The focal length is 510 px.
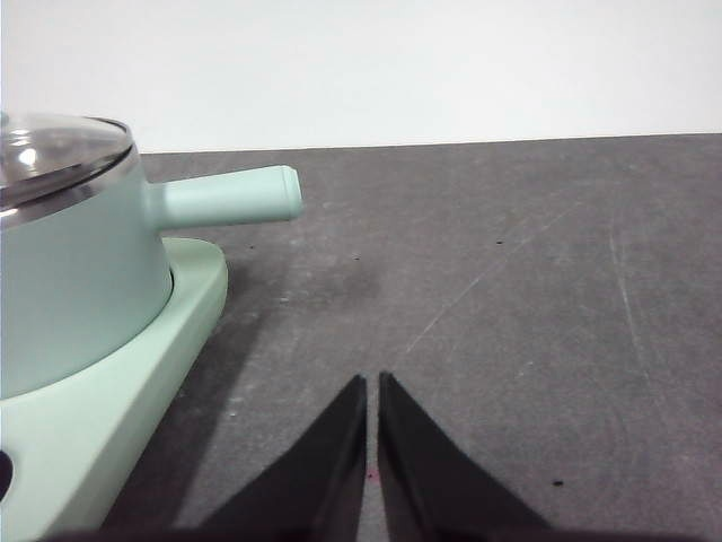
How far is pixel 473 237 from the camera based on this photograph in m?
0.46

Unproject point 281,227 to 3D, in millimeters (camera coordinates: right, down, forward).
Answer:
(-87, -41, 499)

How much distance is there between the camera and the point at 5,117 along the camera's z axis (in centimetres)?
25.4

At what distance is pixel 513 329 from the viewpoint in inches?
13.47

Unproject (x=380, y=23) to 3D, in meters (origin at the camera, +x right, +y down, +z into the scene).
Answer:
(0.013, -0.297, 0.617)

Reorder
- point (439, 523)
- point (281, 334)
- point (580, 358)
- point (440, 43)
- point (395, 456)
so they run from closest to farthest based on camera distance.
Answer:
point (439, 523) → point (395, 456) → point (580, 358) → point (281, 334) → point (440, 43)

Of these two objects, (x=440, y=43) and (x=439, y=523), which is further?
(x=440, y=43)

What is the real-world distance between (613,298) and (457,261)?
12.0 centimetres

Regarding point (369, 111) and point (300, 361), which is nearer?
point (300, 361)

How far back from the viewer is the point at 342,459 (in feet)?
0.28

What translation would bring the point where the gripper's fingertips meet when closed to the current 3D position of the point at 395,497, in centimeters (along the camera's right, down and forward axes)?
(0.4, 1.4, -2.6)

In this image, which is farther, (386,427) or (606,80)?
(606,80)

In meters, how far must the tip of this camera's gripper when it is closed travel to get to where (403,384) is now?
0.19

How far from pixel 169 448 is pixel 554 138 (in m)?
0.59

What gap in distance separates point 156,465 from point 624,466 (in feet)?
0.77

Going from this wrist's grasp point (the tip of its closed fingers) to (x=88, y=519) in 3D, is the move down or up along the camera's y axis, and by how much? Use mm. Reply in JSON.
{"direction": "down", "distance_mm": 68}

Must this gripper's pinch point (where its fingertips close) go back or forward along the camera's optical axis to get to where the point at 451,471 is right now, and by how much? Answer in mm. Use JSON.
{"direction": "back", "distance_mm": 44}

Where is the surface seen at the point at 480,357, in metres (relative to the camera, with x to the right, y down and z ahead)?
(0.069, 0.055, 0.321)

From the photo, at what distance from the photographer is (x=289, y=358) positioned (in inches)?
13.01

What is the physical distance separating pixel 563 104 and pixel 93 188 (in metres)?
0.58

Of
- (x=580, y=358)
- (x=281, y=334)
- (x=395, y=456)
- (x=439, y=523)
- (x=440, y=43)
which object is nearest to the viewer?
(x=439, y=523)

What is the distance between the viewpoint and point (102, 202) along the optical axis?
0.781 ft

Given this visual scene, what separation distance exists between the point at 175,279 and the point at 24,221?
0.363ft

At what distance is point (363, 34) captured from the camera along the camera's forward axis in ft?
2.05

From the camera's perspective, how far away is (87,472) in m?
0.20

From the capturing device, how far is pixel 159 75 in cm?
67.4

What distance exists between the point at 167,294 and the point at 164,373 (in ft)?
0.18
